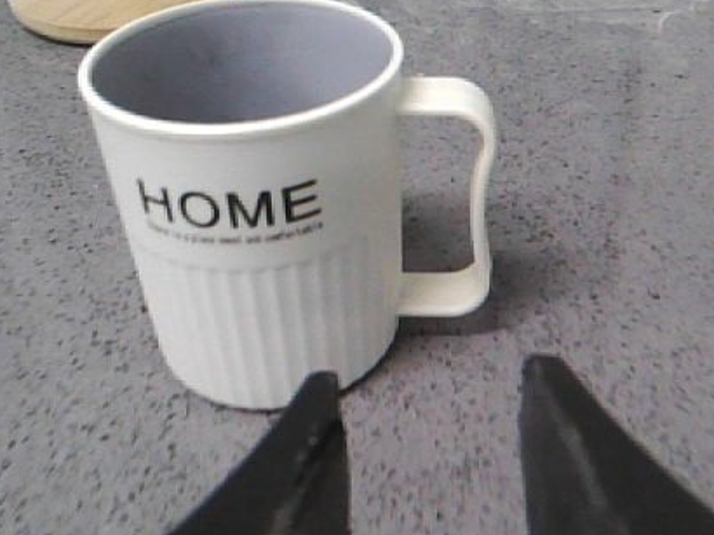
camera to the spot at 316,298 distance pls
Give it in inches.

Roughly 9.2 in

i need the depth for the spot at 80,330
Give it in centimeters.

Roughly 29.0 cm

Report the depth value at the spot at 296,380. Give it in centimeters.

Roughly 25.1 cm

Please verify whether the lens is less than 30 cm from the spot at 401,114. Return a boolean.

True

